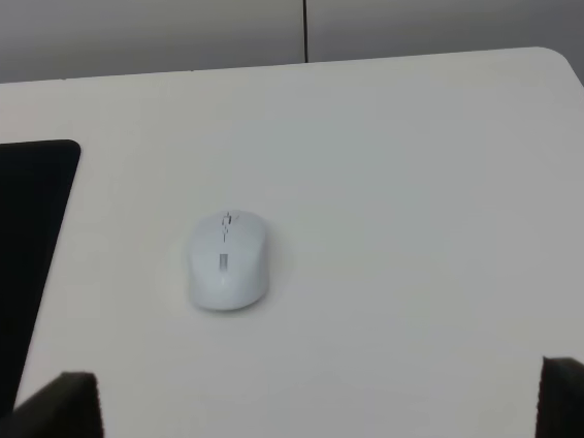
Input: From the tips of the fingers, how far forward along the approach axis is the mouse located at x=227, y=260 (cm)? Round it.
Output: 32 cm
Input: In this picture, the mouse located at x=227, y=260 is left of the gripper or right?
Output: Left
